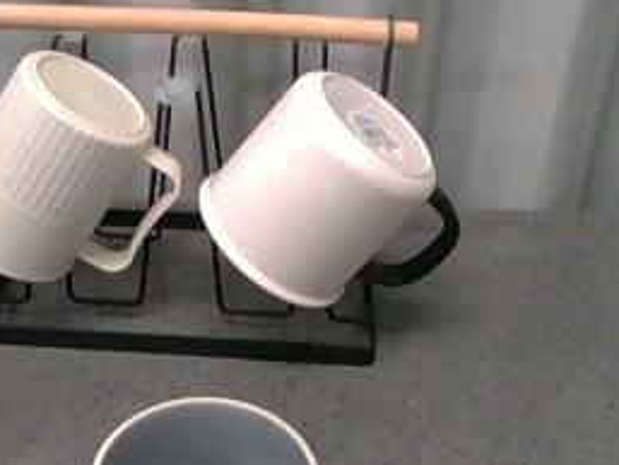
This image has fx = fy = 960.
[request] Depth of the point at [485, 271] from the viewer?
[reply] About 25.4 in from the camera.
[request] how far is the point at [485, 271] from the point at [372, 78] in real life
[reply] Best guess: 6.6 in.
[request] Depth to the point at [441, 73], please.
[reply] The depth is 27.4 in.
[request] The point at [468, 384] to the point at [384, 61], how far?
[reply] Straight line: 7.2 in.
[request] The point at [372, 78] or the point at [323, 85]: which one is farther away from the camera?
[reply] I'd go with the point at [372, 78].
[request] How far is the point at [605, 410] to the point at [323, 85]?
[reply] Around 9.2 in.
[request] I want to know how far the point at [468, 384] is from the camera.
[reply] Roughly 21.4 in from the viewpoint.
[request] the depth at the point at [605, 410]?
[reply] 21.0 in from the camera.
